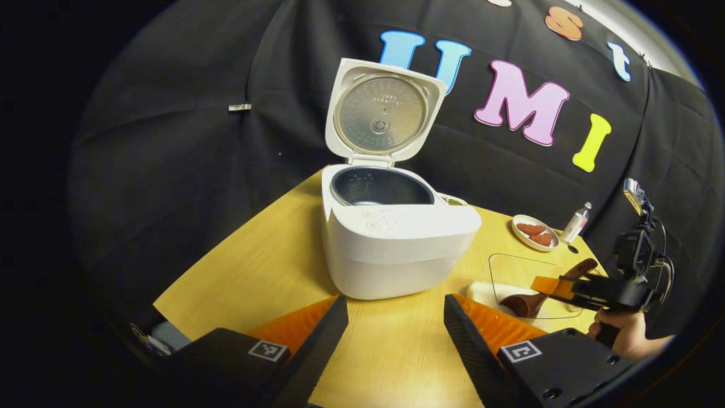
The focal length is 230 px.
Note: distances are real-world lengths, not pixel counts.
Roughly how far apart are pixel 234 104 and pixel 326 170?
2.058ft

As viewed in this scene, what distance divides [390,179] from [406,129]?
0.139 metres

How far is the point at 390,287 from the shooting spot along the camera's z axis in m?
0.325

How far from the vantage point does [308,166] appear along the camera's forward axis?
0.930 metres

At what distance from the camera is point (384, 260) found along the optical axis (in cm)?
27.4

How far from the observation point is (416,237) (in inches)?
10.31

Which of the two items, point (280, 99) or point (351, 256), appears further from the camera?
point (280, 99)

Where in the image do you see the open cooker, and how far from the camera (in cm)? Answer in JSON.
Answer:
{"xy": [399, 239], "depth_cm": 25.7}

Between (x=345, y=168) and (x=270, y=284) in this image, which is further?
(x=345, y=168)

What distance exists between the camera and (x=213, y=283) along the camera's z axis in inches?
12.61

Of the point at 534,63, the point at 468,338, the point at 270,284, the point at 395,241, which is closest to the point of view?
the point at 468,338

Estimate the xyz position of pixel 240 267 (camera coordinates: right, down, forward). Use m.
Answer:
(-0.243, 0.138, 0.373)

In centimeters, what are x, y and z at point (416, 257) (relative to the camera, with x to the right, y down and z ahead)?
(7.2, 8.4, 28.7)

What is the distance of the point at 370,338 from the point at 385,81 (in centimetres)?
52.4

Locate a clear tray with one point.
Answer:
[524,267]

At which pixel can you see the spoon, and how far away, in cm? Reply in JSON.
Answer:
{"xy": [527, 300], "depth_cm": 27.4}

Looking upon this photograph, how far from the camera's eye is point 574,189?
651 mm

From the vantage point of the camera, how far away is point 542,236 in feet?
1.917

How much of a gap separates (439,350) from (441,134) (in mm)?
747

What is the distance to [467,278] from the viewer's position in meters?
0.429
